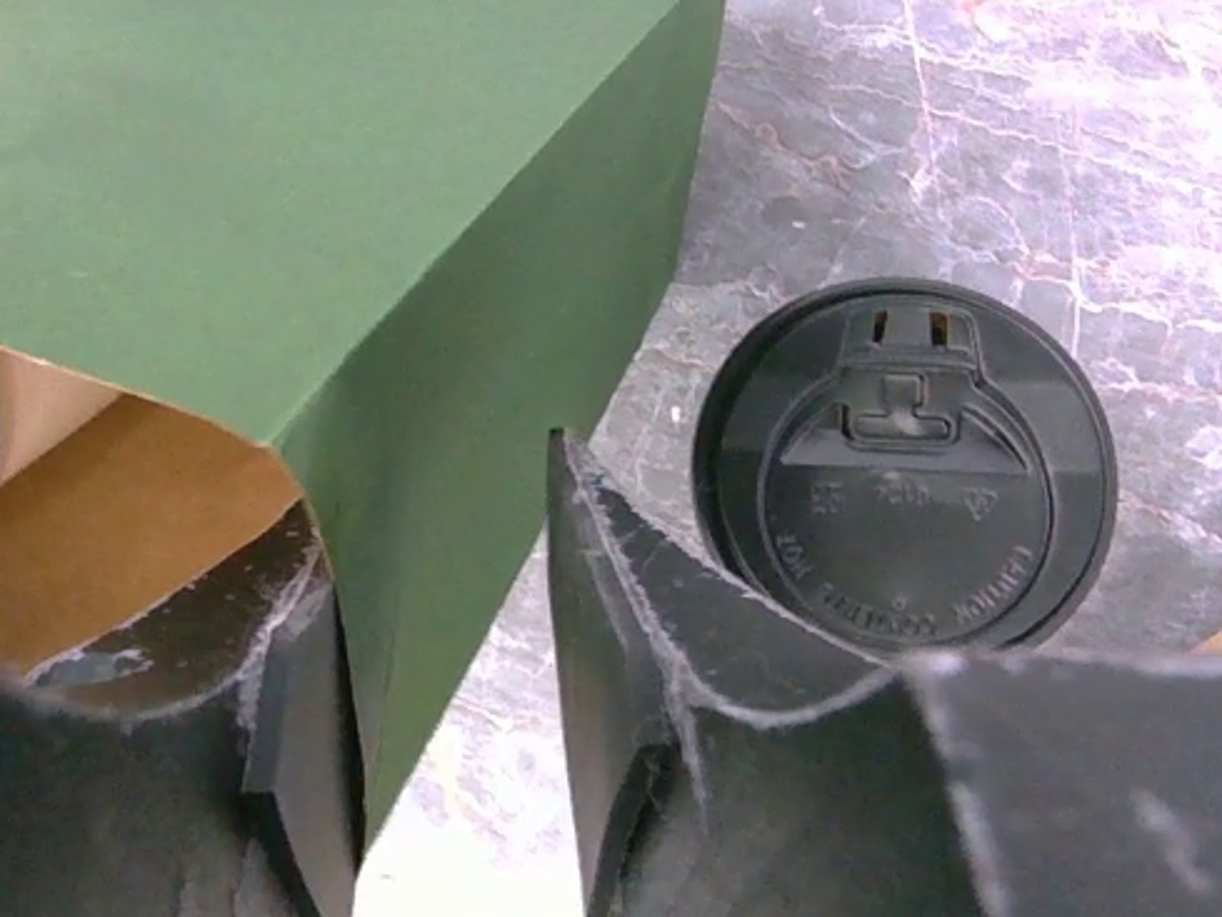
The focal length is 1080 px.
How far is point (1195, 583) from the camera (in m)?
0.316
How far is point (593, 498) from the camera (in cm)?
11.7
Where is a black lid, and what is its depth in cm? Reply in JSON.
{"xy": [905, 448], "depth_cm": 23.2}
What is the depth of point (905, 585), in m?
0.228
